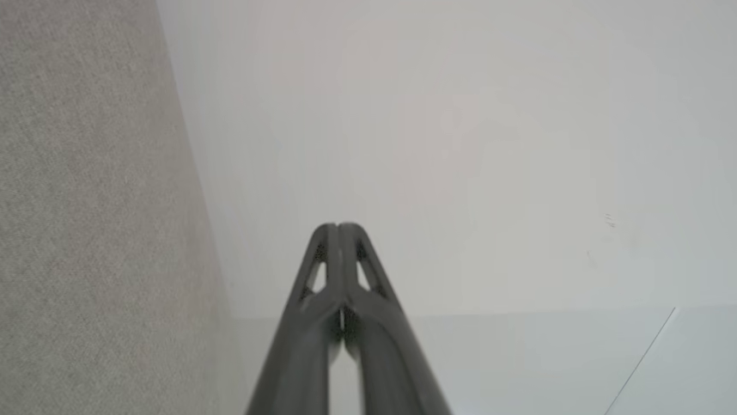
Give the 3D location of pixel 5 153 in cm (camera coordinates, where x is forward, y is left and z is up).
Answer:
(16.8, 15.5, 2.3)

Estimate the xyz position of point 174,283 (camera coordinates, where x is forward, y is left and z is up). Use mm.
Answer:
(346, 159, -62)

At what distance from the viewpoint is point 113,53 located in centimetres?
25.2

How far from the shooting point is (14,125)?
0.172 meters

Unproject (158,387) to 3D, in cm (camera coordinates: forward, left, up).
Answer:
(32.1, 15.9, -13.6)

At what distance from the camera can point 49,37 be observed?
0.192 m

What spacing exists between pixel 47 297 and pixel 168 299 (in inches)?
5.57

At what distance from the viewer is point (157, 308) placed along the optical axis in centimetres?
31.5

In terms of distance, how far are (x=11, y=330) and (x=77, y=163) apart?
3.41 inches

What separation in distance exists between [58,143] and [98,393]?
14.4 cm

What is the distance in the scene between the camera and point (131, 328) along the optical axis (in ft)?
0.907

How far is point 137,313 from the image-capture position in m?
0.285

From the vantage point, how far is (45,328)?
7.75 inches

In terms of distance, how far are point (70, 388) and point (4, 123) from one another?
139mm

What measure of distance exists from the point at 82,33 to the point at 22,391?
0.184m

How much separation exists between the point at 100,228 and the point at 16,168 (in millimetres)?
71

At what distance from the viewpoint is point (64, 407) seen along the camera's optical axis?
0.212m

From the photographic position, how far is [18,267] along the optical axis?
177 millimetres
